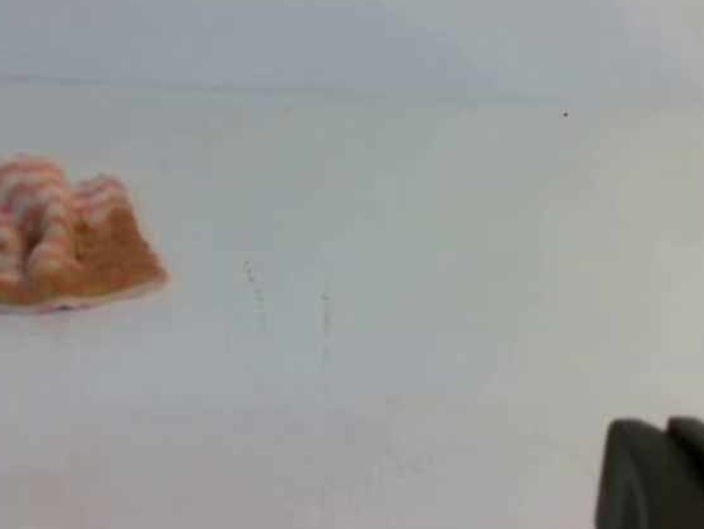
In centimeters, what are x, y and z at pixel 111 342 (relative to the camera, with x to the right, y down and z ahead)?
(-10.7, 3.5, 34.5)

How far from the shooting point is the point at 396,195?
0.476m

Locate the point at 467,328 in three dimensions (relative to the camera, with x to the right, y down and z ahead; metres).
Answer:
(0.057, 0.031, 0.383)

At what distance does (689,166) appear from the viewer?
55.4 centimetres

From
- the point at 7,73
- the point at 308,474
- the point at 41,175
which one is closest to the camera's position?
the point at 308,474

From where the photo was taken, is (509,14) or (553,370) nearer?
(553,370)

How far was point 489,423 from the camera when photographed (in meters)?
0.333

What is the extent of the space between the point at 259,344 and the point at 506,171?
0.239 m

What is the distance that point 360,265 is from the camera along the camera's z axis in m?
0.414

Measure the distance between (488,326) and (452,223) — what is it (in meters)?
0.091

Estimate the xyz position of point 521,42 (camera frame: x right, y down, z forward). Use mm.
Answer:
(129, -169, 600)

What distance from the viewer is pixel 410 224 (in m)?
0.451

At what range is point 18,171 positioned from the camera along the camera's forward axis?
1.348 ft

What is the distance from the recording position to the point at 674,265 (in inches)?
17.73

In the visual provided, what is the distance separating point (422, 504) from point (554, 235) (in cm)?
21.8

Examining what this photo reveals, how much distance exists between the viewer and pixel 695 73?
0.641 meters

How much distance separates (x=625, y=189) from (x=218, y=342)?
30.4 cm

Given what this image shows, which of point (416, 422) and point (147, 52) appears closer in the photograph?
point (416, 422)

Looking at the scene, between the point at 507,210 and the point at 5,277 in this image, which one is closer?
the point at 5,277

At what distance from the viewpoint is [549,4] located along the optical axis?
0.585m

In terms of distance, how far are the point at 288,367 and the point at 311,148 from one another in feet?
0.680

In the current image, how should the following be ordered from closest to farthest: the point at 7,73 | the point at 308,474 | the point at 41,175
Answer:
the point at 308,474 < the point at 41,175 < the point at 7,73

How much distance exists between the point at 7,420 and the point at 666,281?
1.122 feet
